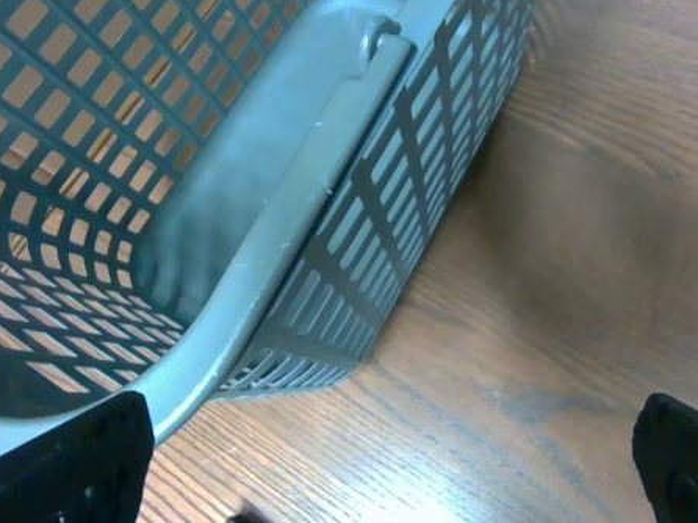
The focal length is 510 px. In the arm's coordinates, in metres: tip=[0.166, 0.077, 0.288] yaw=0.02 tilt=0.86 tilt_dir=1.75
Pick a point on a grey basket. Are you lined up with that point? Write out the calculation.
Grey basket: pixel (185, 129)
Spot straight below the gripper: (461, 444)
Error right in the picture ~ -0.223 m
Error up in the picture ~ 0.254 m
Picture right, in the arm's axes = (cos(yaw), sin(yaw)) = (cos(0.02), sin(0.02)) = (1.000, 0.020)
Picture up, in the arm's axes = (-sin(yaw), cos(yaw)) = (-0.020, 1.000)
Move = error right * picture right + error up * picture up = -0.223 * (1.000, 0.020) + 0.254 * (-0.020, 1.000) = (-0.228, 0.250) m
New position = tip + move = (0.166, 0.077) + (-0.228, 0.250) = (-0.062, 0.327) m
Length of the move = sqrt((-0.228)**2 + 0.250**2) = 0.338 m
Lined up (within 0.02 m)? 0.338 >= 0.02, so no
